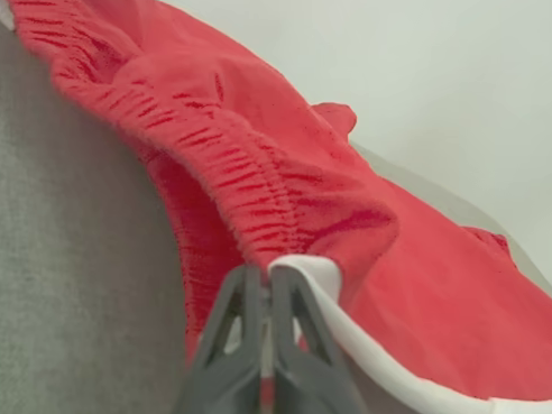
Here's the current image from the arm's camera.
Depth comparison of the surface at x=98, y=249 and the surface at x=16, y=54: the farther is the surface at x=16, y=54.
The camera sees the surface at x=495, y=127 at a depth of 77.2 cm.
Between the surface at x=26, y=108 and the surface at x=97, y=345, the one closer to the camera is the surface at x=97, y=345.
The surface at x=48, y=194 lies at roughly 15.2 cm from the camera.
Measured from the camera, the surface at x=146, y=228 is 17.4 cm away.
